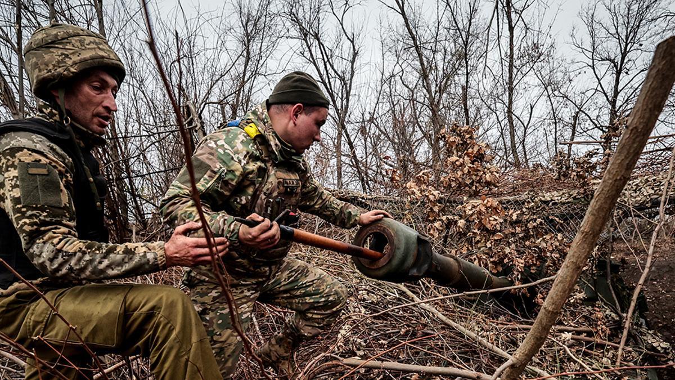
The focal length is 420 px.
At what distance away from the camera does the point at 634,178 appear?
4.55 meters

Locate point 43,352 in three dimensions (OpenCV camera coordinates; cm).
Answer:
(-129, 71, 183)

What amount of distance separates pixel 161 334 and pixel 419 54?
479 inches

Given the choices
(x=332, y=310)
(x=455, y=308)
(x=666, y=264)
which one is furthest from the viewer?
(x=666, y=264)

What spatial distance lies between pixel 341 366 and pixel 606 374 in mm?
2227

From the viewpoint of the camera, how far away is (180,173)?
2729 millimetres

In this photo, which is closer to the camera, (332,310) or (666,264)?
(332,310)

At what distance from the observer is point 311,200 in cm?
343

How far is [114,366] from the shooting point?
2.60 m

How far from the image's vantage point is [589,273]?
4.49 m

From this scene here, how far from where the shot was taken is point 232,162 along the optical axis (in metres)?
2.63

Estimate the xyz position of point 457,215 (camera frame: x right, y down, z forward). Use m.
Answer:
(1.43, 0.30, 5.01)

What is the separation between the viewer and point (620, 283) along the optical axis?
175 inches

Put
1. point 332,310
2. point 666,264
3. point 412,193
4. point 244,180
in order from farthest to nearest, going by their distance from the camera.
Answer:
point 666,264, point 412,193, point 332,310, point 244,180

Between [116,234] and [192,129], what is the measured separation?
1894 millimetres

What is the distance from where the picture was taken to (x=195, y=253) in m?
1.84

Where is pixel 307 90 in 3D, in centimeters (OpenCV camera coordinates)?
(-21, -70, 295)

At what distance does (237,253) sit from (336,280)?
0.91 metres

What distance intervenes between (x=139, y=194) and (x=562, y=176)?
561 centimetres

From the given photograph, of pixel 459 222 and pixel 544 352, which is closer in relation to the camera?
pixel 544 352

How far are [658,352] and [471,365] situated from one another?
192 cm

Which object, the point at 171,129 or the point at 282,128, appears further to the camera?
the point at 171,129

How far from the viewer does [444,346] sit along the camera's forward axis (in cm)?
362
